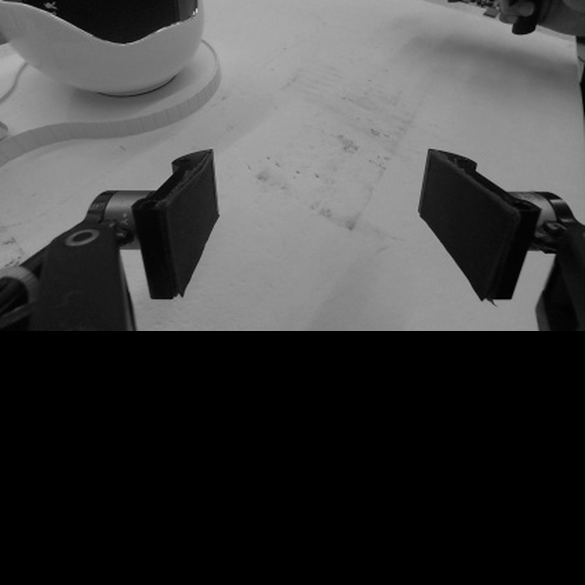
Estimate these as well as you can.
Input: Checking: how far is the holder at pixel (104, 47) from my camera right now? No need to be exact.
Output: About 19 centimetres.
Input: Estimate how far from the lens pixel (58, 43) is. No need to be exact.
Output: Roughly 18 centimetres.
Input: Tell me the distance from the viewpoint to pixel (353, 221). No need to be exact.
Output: It's roughly 19 centimetres from the lens.
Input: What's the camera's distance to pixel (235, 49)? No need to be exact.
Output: 34 centimetres or so.
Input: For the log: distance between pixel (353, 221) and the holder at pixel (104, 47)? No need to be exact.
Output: ~19 centimetres
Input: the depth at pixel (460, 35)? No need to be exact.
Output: 42 centimetres.
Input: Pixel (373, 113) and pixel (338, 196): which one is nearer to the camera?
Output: Pixel (338, 196) is the nearer one.
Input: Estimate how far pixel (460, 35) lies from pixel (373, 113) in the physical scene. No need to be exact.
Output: Around 26 centimetres.
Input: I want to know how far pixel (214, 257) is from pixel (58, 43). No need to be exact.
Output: Close to 16 centimetres.
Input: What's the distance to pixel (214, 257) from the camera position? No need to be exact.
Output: About 17 centimetres from the camera.
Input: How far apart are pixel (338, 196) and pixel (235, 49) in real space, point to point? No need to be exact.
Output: It comes to 23 centimetres.
